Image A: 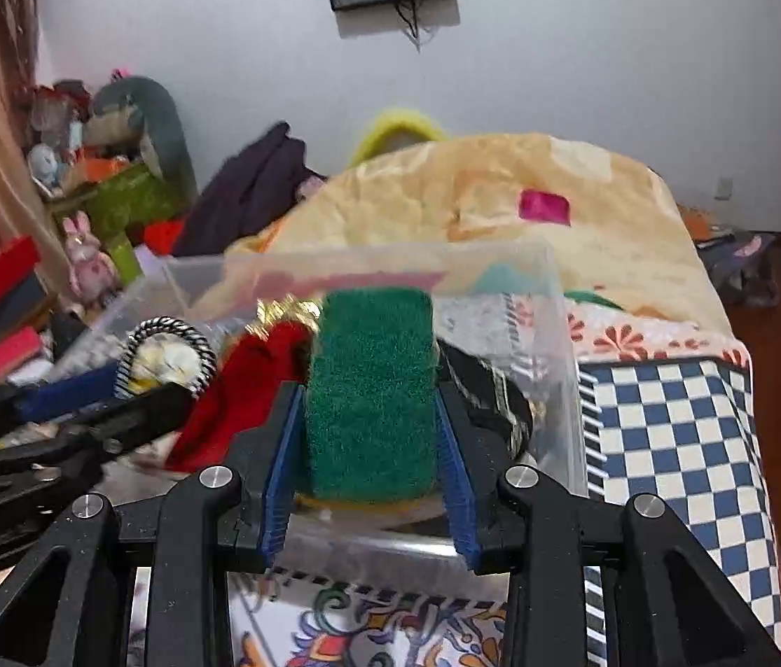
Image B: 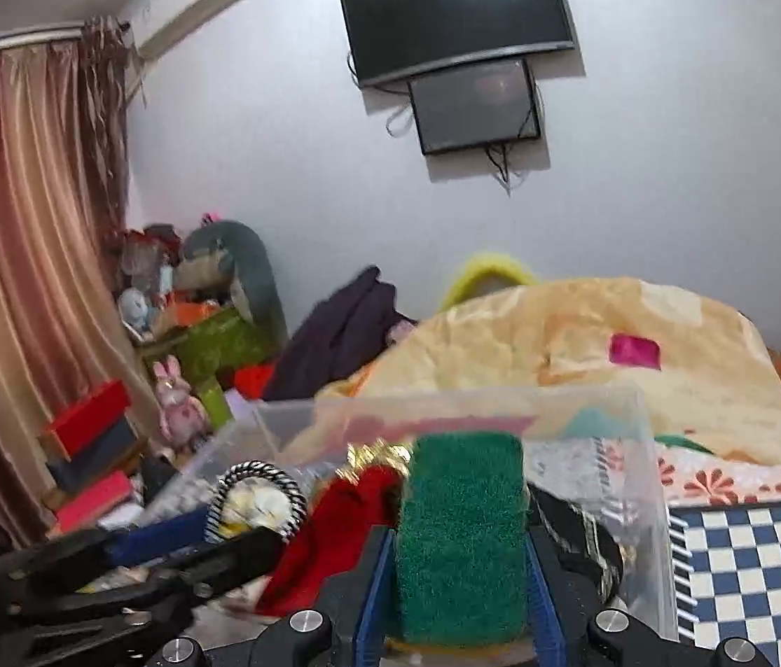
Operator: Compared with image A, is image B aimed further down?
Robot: no
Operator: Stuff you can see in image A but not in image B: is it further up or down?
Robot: down
